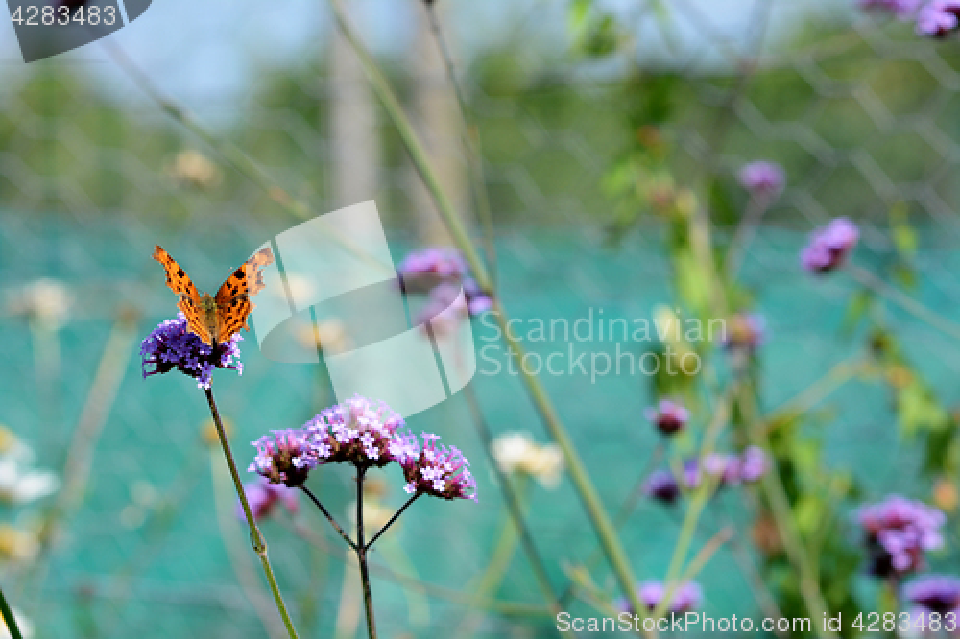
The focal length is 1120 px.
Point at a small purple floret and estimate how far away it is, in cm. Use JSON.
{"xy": [187, 352], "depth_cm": 31.9}
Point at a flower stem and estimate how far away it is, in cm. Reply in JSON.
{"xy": [250, 517], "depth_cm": 29.4}
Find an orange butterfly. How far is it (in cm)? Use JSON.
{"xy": [225, 302], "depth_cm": 32.1}
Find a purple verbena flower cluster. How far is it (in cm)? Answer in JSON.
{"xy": [363, 449], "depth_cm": 33.0}
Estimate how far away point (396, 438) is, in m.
0.339
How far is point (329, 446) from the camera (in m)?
0.326
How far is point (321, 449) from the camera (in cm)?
32.5
